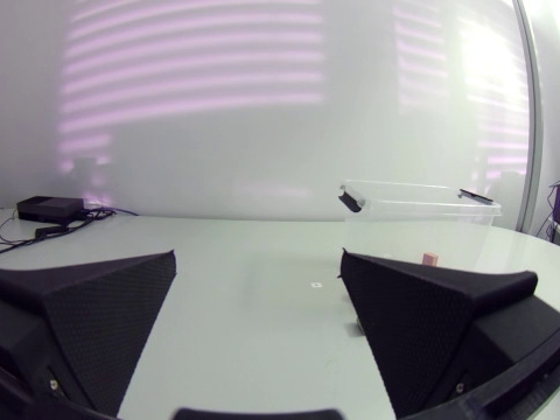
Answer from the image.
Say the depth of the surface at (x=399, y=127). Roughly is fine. 810 millimetres from the camera.
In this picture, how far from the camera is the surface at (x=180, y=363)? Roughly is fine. That's 258 millimetres.
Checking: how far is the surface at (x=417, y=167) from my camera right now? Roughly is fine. Maybe 856 millimetres.
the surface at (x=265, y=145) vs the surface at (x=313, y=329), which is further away The surface at (x=265, y=145) is farther.
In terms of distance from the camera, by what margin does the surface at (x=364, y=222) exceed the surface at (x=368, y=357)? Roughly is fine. My estimate is 79 millimetres.
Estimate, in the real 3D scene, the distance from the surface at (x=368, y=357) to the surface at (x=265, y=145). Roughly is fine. Estimated: 635 millimetres.
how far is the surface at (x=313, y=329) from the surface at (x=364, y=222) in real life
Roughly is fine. Best guess: 168 millimetres.
